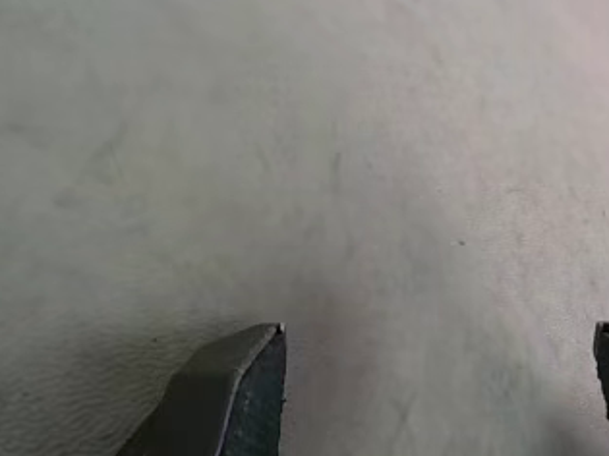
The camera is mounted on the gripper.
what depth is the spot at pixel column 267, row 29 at 0.139 meters
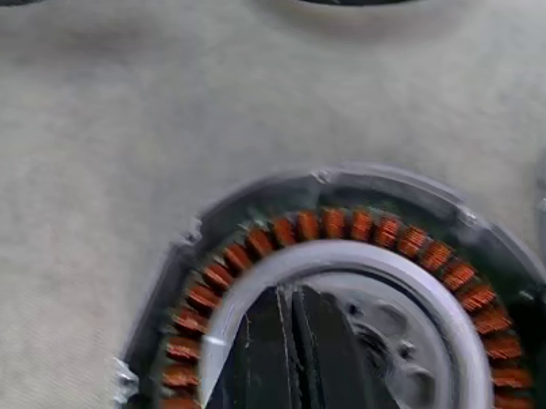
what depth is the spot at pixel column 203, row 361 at 0.098 meters
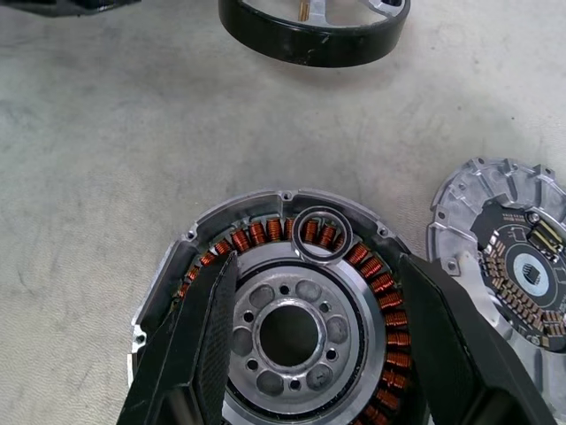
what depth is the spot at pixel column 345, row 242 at 0.110 meters
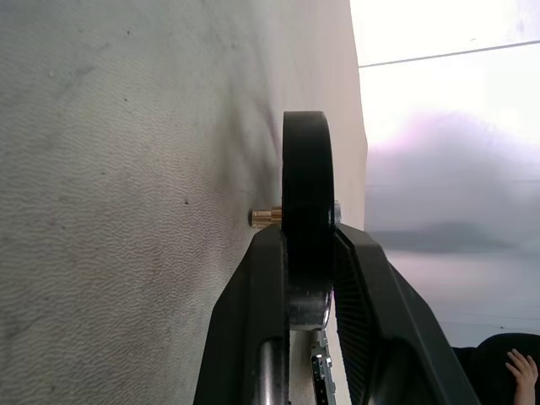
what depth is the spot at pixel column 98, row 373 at 0.071 meters
